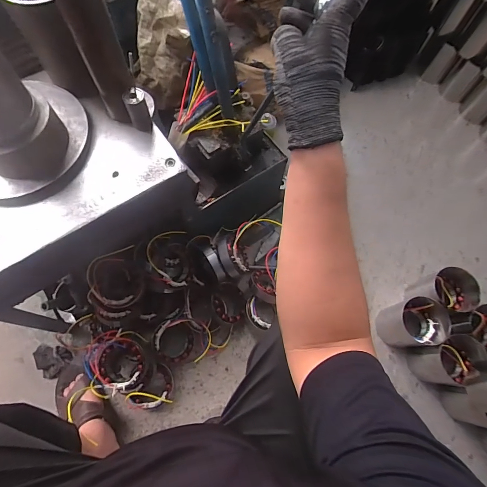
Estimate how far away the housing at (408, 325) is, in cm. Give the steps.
Opposite edges: (375, 324), (450, 320)
Real size ≈ 21.0 cm
Size in the image = √((450 - 375)² + (324 - 320)²) = 75 px
Focal length ≈ 320 px
Depth = focal length × real size / size in the image = 320 × 21.0 / 75 = 89.6 cm
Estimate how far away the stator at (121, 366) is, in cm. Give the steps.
Opposite edges: (83, 363), (151, 363)
Real size ≈ 16.8 cm
Size in the image = 151 - 83 = 68 px
Depth = focal length × real size / size in the image = 320 × 16.8 / 68 = 79.1 cm
